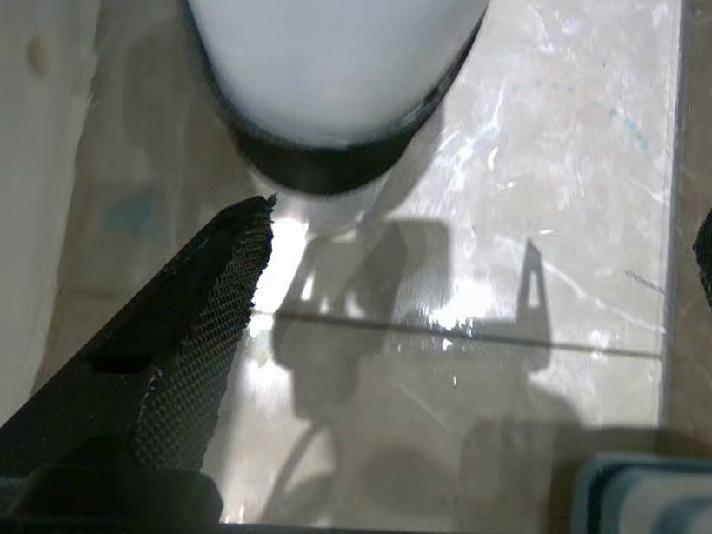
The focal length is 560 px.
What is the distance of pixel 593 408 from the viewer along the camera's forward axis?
0.289 m

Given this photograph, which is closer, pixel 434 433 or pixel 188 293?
pixel 188 293

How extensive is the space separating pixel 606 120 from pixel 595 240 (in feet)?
0.232

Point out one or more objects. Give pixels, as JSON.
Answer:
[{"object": "white cylinder", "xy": [335, 41]}]

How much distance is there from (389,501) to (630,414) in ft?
0.453

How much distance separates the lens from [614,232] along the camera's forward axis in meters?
0.299

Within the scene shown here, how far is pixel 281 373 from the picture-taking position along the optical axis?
0.905ft

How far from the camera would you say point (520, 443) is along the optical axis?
284 mm

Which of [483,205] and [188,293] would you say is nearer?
[188,293]

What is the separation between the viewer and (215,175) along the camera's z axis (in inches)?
11.07

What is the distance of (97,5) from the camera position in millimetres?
295

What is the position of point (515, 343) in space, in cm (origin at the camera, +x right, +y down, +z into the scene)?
(8.4, 4.1, 28.8)

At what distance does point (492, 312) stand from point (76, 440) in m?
0.242

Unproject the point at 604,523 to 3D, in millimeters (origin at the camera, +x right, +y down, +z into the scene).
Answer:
(108, 111, 232)

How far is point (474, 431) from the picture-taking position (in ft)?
0.925

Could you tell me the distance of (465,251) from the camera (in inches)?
11.44

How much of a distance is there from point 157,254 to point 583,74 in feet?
0.812
